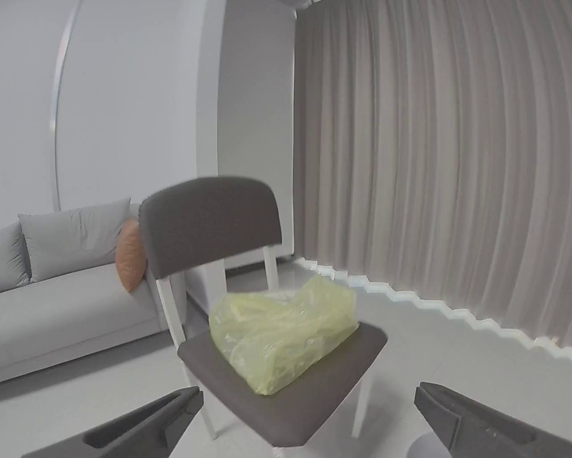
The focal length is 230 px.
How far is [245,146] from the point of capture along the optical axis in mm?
2079

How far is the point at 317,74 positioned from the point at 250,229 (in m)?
2.09

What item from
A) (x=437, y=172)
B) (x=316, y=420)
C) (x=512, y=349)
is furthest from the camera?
(x=437, y=172)

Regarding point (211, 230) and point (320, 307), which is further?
point (211, 230)

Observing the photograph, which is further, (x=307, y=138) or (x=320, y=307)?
(x=307, y=138)

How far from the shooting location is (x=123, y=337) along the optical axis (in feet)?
3.00

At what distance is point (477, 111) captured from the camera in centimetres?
109.3

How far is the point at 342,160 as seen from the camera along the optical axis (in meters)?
1.91

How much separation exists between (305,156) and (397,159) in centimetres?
92.4

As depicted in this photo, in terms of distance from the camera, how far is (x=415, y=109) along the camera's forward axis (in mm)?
1409

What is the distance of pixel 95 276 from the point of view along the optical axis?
1.02 metres

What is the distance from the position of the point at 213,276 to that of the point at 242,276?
0.91 meters

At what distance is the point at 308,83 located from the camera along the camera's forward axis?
2.13 meters

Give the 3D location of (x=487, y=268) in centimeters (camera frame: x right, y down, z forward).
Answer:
(121.7, 18.6, 111.0)

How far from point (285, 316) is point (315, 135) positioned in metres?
2.03

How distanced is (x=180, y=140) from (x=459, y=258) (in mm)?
1800

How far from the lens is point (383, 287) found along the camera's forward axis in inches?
69.04

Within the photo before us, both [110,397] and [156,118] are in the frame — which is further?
[156,118]

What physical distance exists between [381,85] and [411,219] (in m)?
1.03

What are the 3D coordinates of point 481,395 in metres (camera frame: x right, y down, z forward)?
(0.809, 0.648, 0.604)

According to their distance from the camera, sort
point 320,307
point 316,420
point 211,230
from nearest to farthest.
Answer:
point 316,420, point 320,307, point 211,230

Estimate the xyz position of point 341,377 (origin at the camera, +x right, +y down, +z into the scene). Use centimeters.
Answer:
(9.7, 25.8, 35.0)

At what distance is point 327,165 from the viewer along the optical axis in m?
2.06
